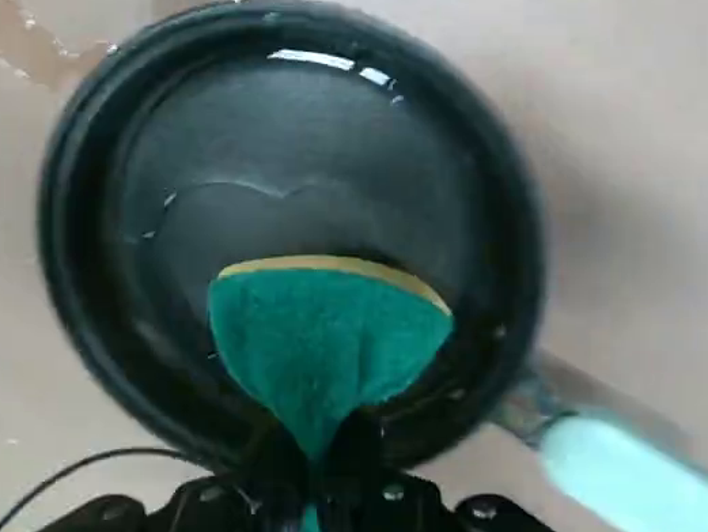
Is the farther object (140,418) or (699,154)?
(140,418)

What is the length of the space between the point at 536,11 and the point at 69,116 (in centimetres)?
14.1

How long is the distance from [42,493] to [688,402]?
0.294 m

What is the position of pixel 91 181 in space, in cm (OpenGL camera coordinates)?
(-8.9, 2.9, -17.8)

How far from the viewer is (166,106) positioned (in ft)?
0.567

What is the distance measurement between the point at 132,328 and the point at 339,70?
0.122 meters

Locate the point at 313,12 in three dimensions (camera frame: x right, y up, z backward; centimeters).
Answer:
(-1.1, 6.7, -13.9)

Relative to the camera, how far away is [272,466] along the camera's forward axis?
11.4 centimetres

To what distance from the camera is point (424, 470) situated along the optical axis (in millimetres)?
218

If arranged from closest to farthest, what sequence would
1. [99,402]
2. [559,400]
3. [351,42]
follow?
[351,42] → [559,400] → [99,402]

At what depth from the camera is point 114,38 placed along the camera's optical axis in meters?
0.175

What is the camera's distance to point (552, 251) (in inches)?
6.95

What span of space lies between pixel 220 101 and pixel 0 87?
85mm

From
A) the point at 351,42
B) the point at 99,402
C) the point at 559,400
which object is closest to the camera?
the point at 351,42

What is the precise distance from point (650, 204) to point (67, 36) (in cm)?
20.0

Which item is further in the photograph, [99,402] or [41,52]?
[99,402]

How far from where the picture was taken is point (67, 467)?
0.252 m

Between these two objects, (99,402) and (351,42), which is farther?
(99,402)

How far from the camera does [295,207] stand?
0.183 metres

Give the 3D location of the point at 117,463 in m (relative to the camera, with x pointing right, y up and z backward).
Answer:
(-0.112, -0.093, -0.245)

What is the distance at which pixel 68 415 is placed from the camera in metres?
0.240

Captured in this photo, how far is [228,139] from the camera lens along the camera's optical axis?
0.584 ft
